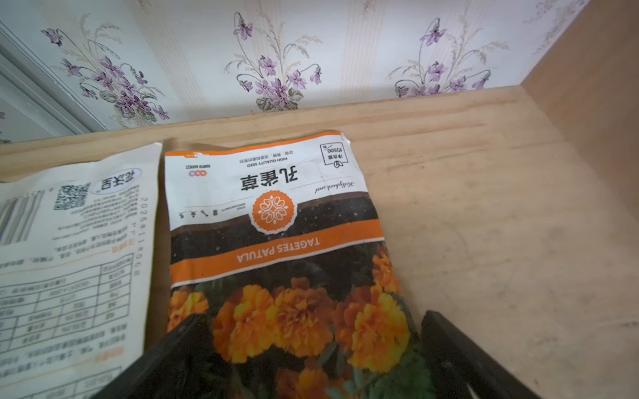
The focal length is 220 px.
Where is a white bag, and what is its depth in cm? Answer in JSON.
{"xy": [80, 241], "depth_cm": 11.0}
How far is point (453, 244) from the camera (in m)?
0.114
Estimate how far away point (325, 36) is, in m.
0.245
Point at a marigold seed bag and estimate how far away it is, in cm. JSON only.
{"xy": [277, 213], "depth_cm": 11.4}
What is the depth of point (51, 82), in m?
0.296
